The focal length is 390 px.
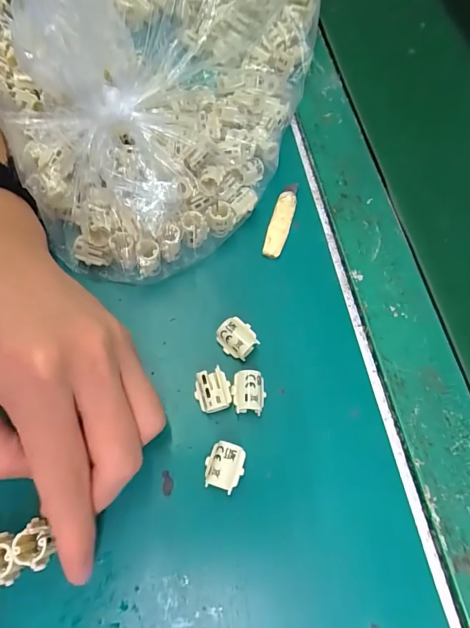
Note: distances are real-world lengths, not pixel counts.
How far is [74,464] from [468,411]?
0.694 ft

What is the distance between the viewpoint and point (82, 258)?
0.798ft

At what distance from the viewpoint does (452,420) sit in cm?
22.4

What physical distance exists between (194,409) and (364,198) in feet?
0.620

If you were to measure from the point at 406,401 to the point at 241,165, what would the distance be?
18.0 cm

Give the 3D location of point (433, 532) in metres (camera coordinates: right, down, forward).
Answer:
(0.103, 0.113, 0.204)

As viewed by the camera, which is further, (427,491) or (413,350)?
(413,350)

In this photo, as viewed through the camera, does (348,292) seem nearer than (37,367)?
No

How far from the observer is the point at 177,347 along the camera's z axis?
0.768 feet

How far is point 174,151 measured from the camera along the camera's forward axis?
0.765 feet

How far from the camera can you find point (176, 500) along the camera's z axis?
0.204 m

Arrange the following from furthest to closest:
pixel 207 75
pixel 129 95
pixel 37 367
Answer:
pixel 207 75 > pixel 129 95 > pixel 37 367

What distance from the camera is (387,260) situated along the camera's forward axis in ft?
0.866

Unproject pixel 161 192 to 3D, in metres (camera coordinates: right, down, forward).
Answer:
(-0.039, -0.065, 0.210)

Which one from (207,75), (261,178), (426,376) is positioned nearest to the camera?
(426,376)

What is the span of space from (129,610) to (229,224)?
21.3cm

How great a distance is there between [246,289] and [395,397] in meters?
0.109

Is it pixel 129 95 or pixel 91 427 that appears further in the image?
pixel 129 95

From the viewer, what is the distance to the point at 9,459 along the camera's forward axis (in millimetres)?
174

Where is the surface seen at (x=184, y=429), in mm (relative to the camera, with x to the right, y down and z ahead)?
(-28, 63, 216)

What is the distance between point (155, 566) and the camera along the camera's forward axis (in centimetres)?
19.0

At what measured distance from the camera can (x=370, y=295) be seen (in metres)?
0.253

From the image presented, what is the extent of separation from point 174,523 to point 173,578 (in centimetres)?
2.3
